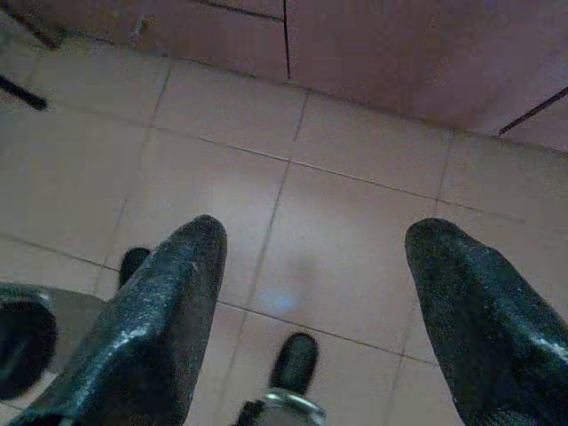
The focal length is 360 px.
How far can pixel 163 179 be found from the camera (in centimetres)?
70.8

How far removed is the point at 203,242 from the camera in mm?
81

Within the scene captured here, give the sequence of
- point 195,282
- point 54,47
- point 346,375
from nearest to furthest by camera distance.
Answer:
point 195,282 → point 346,375 → point 54,47

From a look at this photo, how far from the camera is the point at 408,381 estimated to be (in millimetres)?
644

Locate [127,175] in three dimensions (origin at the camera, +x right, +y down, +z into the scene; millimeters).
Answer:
(-306, -65, 710)

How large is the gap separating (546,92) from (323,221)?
392mm

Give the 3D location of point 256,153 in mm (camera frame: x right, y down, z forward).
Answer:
(-49, -109, 713)

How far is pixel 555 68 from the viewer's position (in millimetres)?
423

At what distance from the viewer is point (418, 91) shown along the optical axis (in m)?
0.565

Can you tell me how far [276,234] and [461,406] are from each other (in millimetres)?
619

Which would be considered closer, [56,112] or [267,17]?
[267,17]

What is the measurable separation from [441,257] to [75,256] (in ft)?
2.506

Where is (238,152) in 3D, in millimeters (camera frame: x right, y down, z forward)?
(-86, -111, 713)

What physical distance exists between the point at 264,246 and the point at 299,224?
81 millimetres

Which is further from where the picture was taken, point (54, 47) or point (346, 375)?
point (54, 47)

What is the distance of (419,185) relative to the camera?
27.31 inches

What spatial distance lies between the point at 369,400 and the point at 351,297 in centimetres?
18.5

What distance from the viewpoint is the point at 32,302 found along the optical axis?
0.349 meters

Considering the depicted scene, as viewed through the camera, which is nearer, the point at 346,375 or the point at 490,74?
the point at 490,74

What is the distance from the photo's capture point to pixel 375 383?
64.5 cm

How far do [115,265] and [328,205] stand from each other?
16.84 inches

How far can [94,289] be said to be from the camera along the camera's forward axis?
2.288ft

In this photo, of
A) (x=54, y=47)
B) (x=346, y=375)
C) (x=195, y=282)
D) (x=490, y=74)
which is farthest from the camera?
(x=54, y=47)
